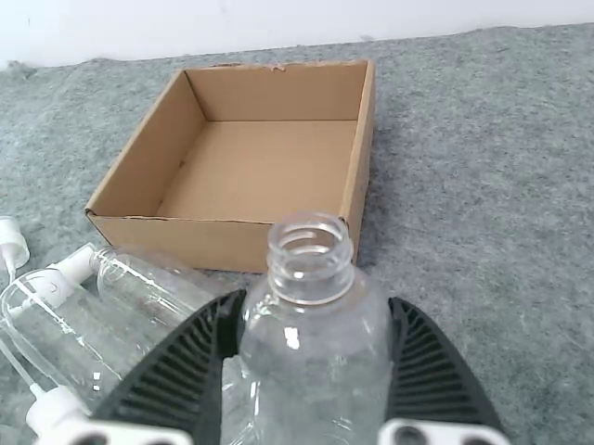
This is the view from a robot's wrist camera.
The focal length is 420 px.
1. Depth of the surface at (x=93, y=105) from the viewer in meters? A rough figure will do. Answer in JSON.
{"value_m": 0.45}
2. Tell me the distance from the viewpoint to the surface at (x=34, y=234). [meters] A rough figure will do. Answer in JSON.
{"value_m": 0.34}
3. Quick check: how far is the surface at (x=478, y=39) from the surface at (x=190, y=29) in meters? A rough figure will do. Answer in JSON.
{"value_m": 0.30}
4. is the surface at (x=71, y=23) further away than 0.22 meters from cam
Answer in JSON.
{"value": true}
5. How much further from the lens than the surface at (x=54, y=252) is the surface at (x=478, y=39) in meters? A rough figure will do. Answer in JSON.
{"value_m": 0.08}
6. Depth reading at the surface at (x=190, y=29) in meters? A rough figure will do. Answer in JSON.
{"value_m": 0.48}
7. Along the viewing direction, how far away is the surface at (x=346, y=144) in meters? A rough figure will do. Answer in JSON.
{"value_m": 0.33}
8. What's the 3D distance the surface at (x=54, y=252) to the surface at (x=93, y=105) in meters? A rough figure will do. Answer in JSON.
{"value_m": 0.21}
